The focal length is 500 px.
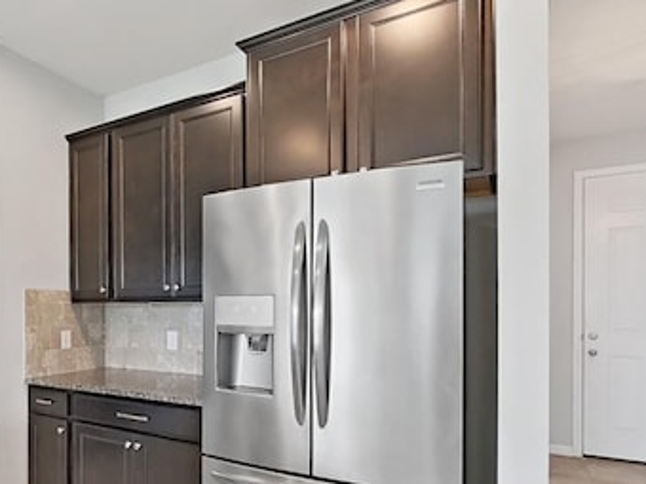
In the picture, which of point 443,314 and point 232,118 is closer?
point 443,314

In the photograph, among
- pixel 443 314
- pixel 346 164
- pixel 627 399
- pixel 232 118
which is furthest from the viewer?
pixel 627 399

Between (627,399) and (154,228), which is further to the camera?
(627,399)

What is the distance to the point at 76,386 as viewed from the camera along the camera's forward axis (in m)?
2.46

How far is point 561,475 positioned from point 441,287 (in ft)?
11.2

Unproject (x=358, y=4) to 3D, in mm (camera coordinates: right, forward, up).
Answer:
(104, 2310, 954)

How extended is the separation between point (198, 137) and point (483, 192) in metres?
1.47

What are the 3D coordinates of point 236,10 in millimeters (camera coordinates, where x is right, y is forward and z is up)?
(-480, 2740, 1169)

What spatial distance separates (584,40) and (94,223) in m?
3.13

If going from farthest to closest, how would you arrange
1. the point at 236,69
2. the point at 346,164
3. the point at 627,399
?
the point at 627,399 > the point at 236,69 > the point at 346,164

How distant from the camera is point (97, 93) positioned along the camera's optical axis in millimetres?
3495

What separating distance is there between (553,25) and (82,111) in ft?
9.64

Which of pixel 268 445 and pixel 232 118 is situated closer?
pixel 268 445

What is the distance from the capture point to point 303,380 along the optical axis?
1.79m

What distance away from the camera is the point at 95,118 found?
347 centimetres

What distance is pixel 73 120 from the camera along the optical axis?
3263 millimetres

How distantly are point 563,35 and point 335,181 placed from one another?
7.42ft

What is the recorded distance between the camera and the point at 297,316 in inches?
71.9

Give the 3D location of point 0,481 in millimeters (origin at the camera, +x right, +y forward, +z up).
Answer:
(-1852, 2410, -1371)

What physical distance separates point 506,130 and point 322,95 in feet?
2.88

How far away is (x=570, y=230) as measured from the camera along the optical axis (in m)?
5.10

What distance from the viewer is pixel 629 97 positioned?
4374mm

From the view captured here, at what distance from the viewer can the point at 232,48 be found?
10.3 feet
